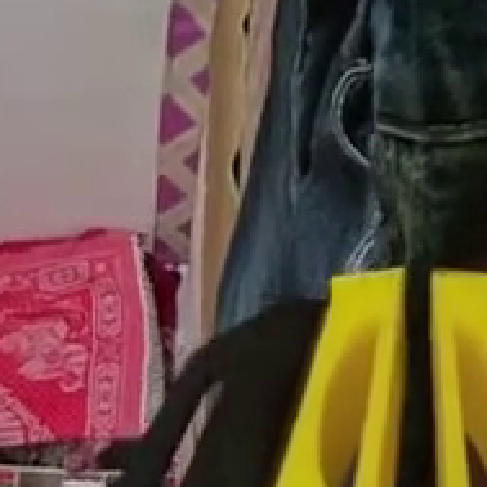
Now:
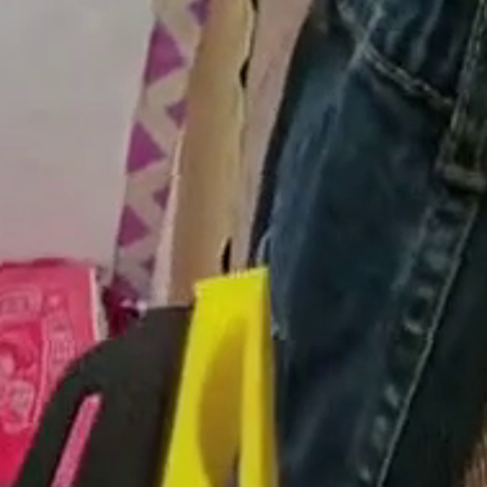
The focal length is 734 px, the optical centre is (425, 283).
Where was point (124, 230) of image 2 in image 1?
[162, 197]
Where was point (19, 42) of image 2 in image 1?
[52, 30]
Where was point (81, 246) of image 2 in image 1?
[122, 216]
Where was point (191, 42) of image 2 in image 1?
[208, 15]
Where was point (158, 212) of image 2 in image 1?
[190, 177]
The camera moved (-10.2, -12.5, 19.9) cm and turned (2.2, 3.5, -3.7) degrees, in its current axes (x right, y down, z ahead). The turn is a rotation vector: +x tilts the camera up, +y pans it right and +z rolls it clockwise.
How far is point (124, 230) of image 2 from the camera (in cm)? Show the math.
Match in image 1: (162, 197)
Lens distortion: too large to triangulate
Depth by eye ≈ 295.8 cm
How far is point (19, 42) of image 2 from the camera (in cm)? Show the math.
Match in image 1: (52, 30)
Lens distortion: too large to triangulate
Depth by eye ≈ 221.3 cm
